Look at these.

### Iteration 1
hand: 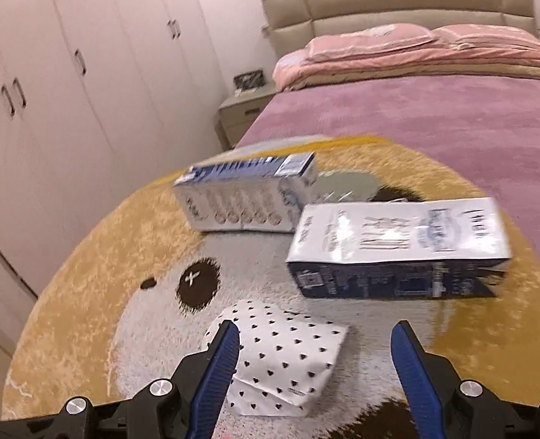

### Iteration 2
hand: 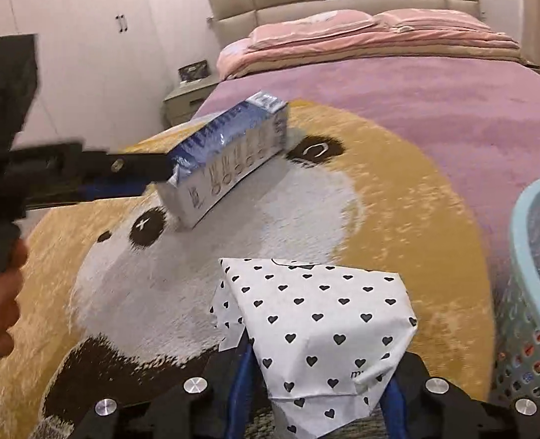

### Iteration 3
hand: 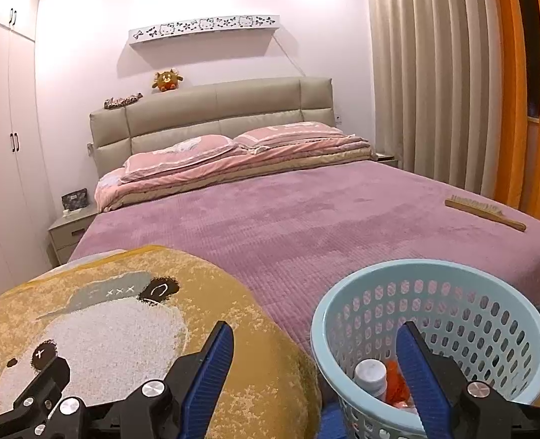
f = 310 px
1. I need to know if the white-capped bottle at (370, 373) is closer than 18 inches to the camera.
Yes.
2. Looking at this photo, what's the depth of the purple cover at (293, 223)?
39.8 inches.
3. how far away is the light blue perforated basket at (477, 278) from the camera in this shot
13.1 inches.
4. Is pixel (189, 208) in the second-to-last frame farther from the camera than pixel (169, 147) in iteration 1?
No.
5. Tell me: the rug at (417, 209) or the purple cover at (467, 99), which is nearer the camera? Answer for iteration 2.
The rug.
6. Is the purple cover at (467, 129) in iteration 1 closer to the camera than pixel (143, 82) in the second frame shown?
Yes.
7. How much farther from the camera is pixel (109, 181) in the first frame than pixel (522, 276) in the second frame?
42.6 inches.
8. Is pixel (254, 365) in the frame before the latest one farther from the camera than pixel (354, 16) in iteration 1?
No.
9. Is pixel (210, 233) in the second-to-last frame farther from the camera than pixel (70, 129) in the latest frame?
No.
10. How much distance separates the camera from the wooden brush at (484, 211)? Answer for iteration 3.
36.0 inches.
